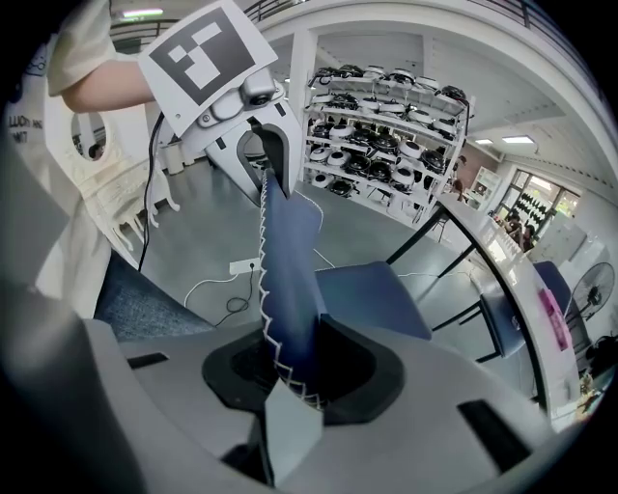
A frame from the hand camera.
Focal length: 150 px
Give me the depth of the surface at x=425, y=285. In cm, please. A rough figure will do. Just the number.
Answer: 109
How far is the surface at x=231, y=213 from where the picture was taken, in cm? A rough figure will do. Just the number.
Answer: 157
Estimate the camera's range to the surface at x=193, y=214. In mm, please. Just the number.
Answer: 1528
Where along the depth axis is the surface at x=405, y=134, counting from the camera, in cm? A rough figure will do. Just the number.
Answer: 466
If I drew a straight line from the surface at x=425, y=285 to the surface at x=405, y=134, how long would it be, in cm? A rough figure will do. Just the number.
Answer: 688
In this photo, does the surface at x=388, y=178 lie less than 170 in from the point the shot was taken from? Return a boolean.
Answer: True
